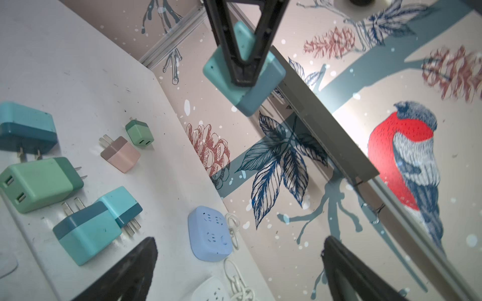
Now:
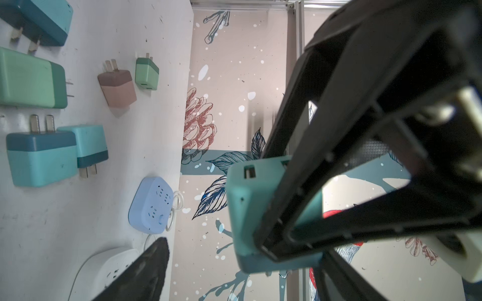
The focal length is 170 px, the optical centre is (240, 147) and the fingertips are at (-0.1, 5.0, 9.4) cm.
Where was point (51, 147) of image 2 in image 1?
[87, 219]
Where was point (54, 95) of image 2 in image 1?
[68, 180]
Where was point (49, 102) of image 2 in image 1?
[67, 186]
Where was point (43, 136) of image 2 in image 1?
[76, 213]
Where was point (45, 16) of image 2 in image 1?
[32, 128]
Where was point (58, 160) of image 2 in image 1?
[99, 226]
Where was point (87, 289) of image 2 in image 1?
out of view
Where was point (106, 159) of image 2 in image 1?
[141, 210]
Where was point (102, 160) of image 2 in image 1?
[138, 212]
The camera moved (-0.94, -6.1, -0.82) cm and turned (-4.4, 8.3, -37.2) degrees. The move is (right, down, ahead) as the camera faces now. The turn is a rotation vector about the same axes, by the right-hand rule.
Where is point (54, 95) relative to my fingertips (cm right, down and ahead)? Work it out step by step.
In image 1: (68, 180)
Lens distortion: small, but non-square pixels can throw off triangulation
Estimated depth: about 16.2 cm
Right of the camera: about -17.9 cm
Down from the camera: about -4.7 cm
Offset = (right, down, depth) - fingertips = (-17.9, -4.7, 16.2) - (-0.1, 5.0, 9.4) = (-17.8, -9.7, 6.8) cm
Is that point where the fingertips would close? no
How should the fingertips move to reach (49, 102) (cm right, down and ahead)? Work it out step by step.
In image 1: (67, 186)
Lens distortion: small, but non-square pixels can throw off triangulation
Estimated depth: about 15.8 cm
Right of the camera: about -17.9 cm
Down from the camera: about -4.0 cm
Offset = (right, down, depth) - fingertips = (-17.9, -4.0, 15.8) - (-0.1, 5.0, 9.4) = (-17.8, -9.0, 6.4) cm
Is that point where the fingertips would close? no
